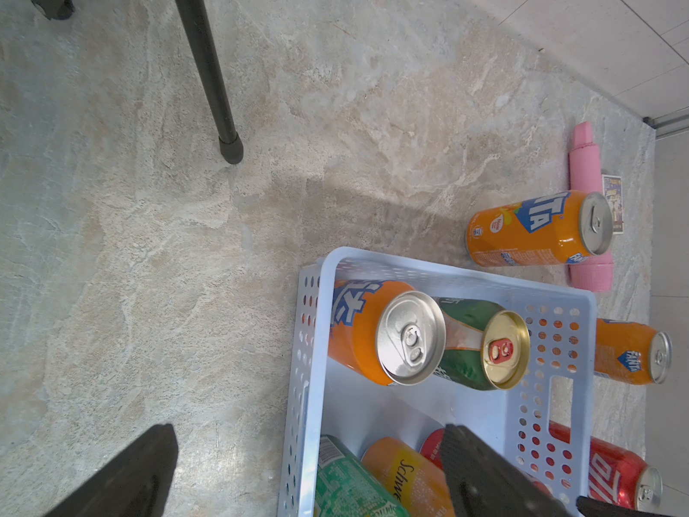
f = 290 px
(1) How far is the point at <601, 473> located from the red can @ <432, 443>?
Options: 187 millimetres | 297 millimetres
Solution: 187 millimetres
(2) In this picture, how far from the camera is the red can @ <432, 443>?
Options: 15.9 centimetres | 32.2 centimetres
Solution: 32.2 centimetres
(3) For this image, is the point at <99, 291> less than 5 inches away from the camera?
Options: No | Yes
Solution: No
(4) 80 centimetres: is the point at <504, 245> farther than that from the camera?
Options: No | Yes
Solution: No
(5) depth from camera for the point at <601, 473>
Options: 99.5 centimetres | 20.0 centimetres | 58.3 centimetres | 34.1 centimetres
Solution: 34.1 centimetres
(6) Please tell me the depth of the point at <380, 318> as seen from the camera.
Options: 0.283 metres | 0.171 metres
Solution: 0.171 metres
